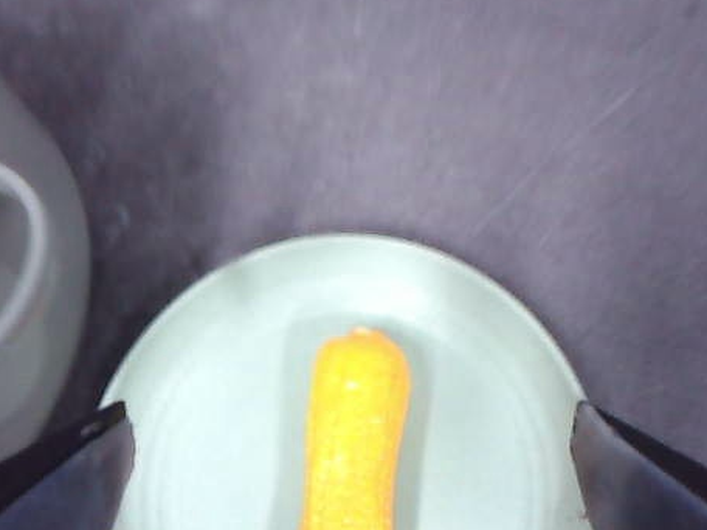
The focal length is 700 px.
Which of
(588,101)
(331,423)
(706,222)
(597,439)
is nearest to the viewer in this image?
(597,439)

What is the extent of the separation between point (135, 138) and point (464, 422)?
21.5 centimetres

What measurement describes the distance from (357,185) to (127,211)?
0.113 meters

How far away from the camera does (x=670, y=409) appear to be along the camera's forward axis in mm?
292

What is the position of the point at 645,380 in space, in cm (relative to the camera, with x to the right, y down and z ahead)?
(12.5, 4.9, 29.8)

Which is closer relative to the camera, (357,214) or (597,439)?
(597,439)

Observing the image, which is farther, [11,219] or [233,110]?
[233,110]

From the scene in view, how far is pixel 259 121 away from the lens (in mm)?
359

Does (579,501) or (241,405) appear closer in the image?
(579,501)

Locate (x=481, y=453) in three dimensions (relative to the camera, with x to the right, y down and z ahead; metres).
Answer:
(0.053, 0.078, 0.286)

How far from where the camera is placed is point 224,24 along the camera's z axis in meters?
0.383

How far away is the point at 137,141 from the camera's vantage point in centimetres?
35.8

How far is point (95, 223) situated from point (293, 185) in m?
0.098

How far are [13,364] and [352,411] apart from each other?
4.70 inches

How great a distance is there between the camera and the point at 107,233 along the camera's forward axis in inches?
13.35

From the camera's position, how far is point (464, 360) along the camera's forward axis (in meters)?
0.299

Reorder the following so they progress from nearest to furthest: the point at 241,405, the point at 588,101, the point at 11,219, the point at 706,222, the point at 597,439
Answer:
1. the point at 597,439
2. the point at 11,219
3. the point at 241,405
4. the point at 706,222
5. the point at 588,101

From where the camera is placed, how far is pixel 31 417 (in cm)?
26.6

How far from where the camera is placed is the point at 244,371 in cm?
30.4

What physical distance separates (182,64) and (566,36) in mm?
202

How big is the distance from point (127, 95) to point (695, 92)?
28.8cm

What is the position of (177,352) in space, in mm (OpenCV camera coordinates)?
(-75, 37, 297)

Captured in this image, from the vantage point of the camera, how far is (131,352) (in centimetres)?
28.7
